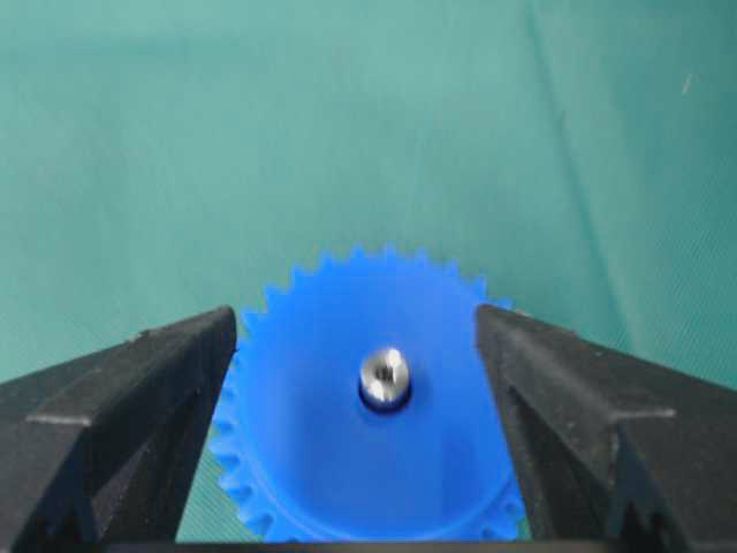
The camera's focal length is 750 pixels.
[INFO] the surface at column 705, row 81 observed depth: 215 mm
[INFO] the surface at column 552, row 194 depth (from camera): 203 mm
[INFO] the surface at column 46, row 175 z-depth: 210 mm
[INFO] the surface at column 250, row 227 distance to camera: 202 mm
